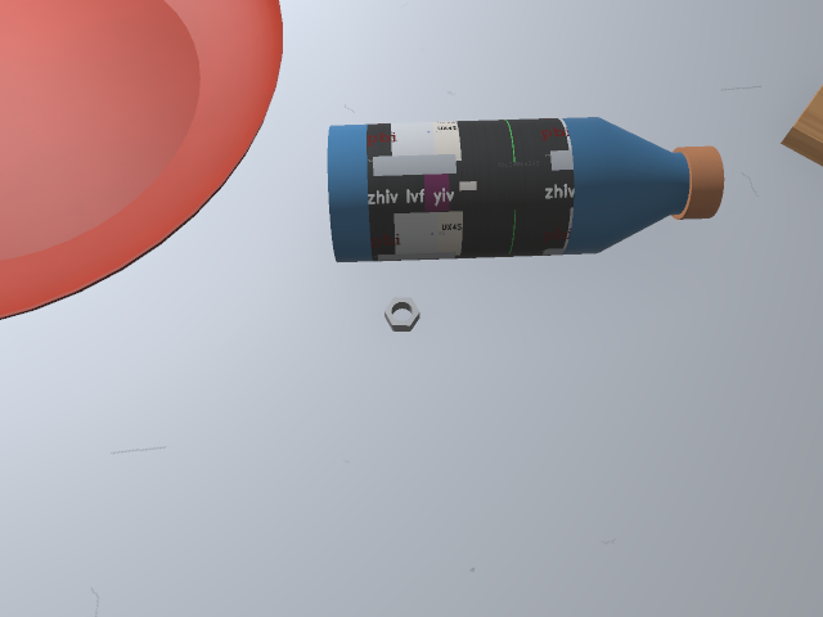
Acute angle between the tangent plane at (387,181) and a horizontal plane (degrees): 25°
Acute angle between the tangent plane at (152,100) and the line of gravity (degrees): 90°
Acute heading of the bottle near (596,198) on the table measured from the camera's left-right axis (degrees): 2°
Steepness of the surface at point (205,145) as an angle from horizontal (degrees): 24°
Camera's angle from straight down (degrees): 25°
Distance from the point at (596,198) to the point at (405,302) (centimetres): 9 cm
